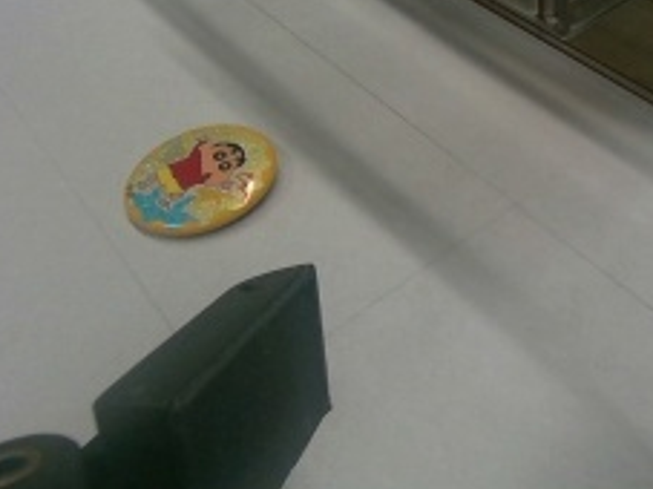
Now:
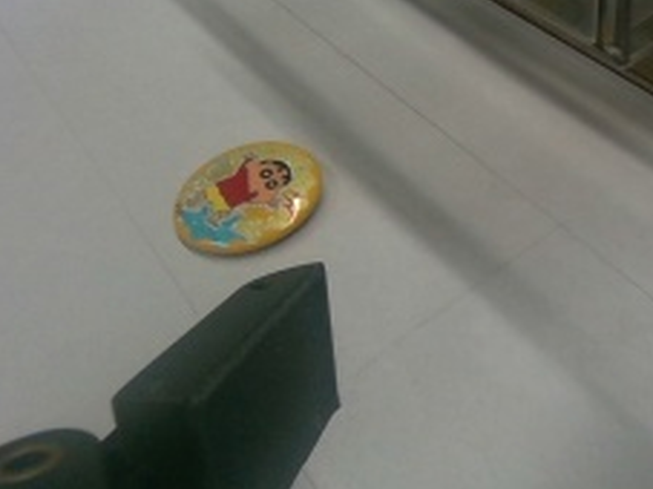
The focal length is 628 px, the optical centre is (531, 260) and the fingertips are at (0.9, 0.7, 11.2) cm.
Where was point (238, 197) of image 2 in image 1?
[191, 179]
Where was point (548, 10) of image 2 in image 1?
out of view
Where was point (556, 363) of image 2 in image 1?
[511, 338]
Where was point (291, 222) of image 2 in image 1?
[245, 203]
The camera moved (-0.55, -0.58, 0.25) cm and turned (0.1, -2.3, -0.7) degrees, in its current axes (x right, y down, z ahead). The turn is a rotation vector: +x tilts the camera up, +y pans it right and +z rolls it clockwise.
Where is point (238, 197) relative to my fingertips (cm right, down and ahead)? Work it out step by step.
Match in image 1: (191, 179)
Lens distortion: small
Corrected for the turn = (191, 179) rotated by (-0.1, 2.3, 0.7) degrees = (224, 178)
Shift in y = 178 - 197 = -19 px
Pixels from centre = 178 - 260 = -82 px
Depth = (focal length * move down - pixels from centre * move ahead) / shift = (628 * (-0.58) - (-82) * 0.25) / (-19) = (-364.24 - (-20.5)) / (-19) = -343.74 / (-19) = 18.1 cm
Right of the camera = (x - centre x) * depth / focal length = (238 - 531) * 18.1 / 628 = -8.4 cm
Down from the camera = (y - centre y) * depth / focal length = (197 - 260) * 18.1 / 628 = -1.8 cm
From the fingertips = (right, down, depth) - fingertips = (-8.4, -1.8, 18.1) - (0.9, 0.7, 11.2) = (-9.3, -2.5, 6.9) cm
Between the fingers? no
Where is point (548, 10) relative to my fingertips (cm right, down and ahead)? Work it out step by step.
Match in image 1: out of view, so can't triangulate
Estimated depth: about 12.4 cm
Right of the camera = (x - centre x) * depth / focal length = (548 - 531) * 12.4 / 628 = 0.3 cm
Down from the camera = (y - centre y) * depth / focal length = (10 - 260) * 12.4 / 628 = -4.9 cm
From the fingertips = (right, down, depth) - fingertips = (0.3, -4.9, 12.4) - (0.9, 0.7, 11.2) = (-0.6, -5.6, 1.2) cm
Between the fingers? no
